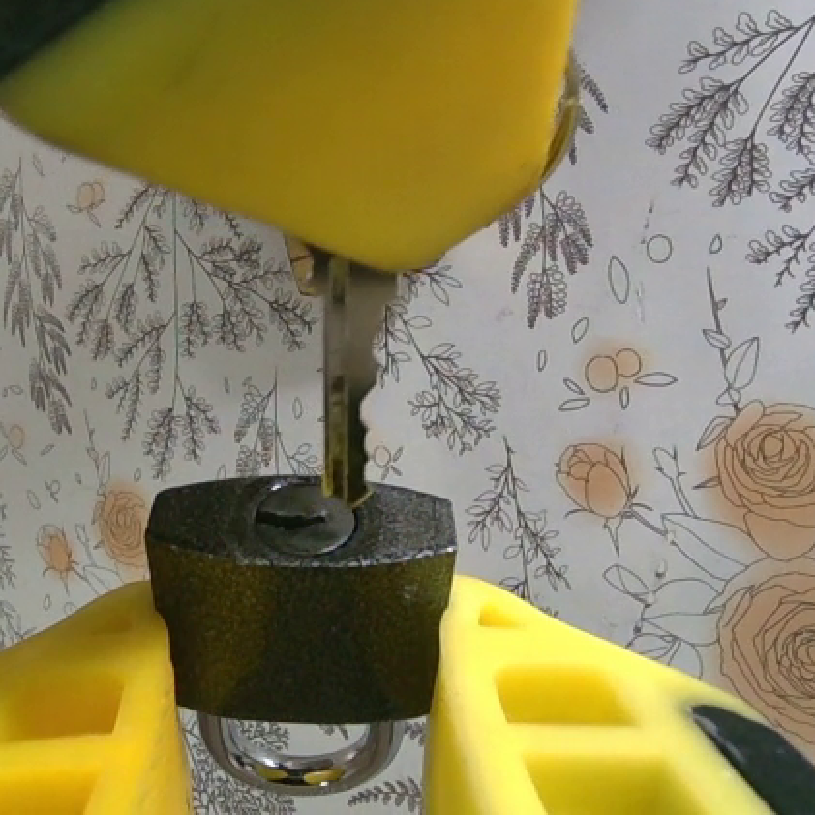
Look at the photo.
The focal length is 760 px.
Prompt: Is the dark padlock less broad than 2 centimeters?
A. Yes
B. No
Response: B

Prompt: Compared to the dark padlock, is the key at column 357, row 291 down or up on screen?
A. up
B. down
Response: A

